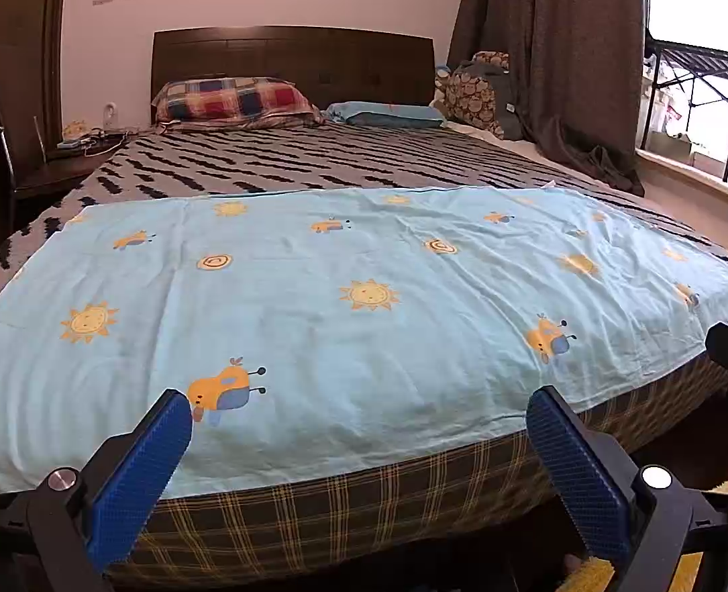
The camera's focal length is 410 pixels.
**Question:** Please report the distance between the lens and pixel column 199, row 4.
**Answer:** It's 155 centimeters away.

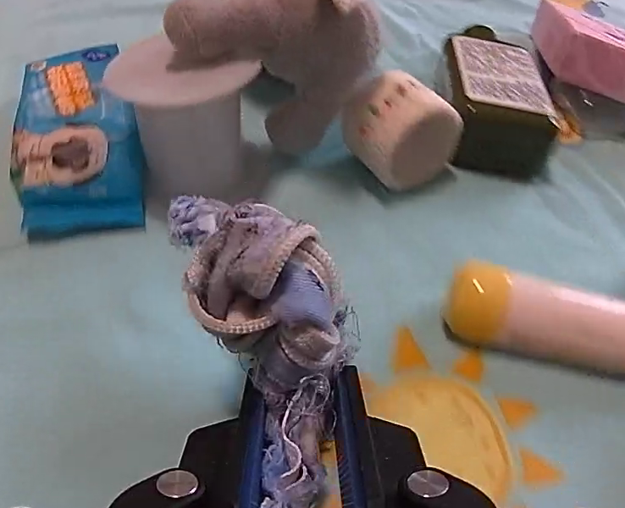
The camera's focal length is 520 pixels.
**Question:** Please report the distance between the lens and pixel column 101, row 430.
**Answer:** It's 11 centimeters away.

